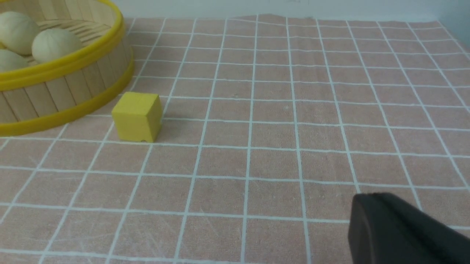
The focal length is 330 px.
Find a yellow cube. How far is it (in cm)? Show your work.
Position in the image: (137, 111)
Edges: (134, 141), (138, 92)
Span in the image = sqrt((138 - 134)^2 + (141 - 92)^2) = 49 px
Physical span ≈ 4.9 cm
Depth = focal length * physical span / span in the image = 330 * 4.9 / 49 = 33.0 cm
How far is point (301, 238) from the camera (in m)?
0.255
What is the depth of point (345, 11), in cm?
55.9
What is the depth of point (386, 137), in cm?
33.8
